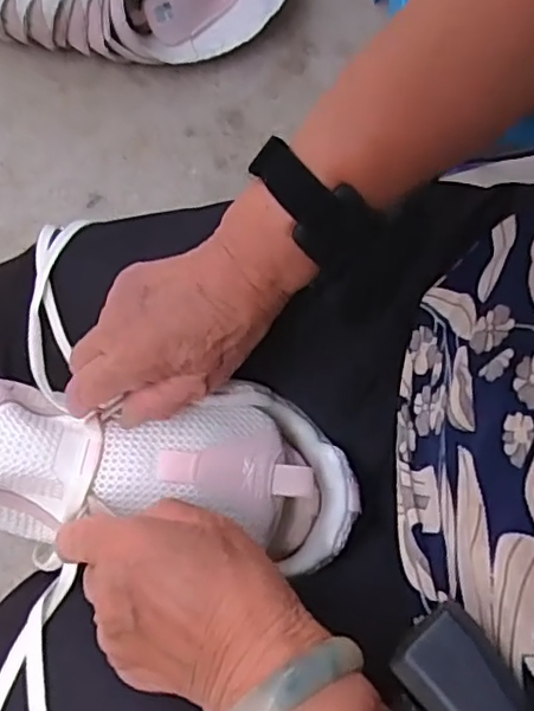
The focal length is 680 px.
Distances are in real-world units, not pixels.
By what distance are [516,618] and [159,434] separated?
183 millimetres

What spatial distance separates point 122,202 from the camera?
2.643 feet

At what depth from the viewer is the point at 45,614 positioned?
36.4 centimetres

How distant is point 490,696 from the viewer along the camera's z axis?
255 millimetres

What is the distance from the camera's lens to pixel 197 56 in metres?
0.831

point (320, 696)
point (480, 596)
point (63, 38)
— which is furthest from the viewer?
point (63, 38)

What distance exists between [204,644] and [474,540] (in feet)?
0.381

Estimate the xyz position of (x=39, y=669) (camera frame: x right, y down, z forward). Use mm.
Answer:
(-111, 150, 345)

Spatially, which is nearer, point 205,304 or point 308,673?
point 308,673

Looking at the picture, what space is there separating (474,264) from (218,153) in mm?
537

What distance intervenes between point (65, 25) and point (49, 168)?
6.74 inches

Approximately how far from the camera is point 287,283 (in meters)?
0.326

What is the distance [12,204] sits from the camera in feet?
2.662

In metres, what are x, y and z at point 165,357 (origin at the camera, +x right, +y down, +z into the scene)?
(-0.048, 0.000, 0.323)

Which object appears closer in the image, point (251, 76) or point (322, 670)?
point (322, 670)

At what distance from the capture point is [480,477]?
11.65 inches

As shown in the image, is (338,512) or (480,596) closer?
(480,596)

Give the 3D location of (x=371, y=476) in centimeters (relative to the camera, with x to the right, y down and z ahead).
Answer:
(6.0, 6.9, 41.6)

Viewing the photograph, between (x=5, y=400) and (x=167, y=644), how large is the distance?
0.518 feet

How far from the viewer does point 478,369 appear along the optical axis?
0.305 metres

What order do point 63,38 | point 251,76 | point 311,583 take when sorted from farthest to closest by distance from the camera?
1. point 251,76
2. point 63,38
3. point 311,583

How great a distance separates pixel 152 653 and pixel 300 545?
125mm

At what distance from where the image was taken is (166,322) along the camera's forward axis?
321mm
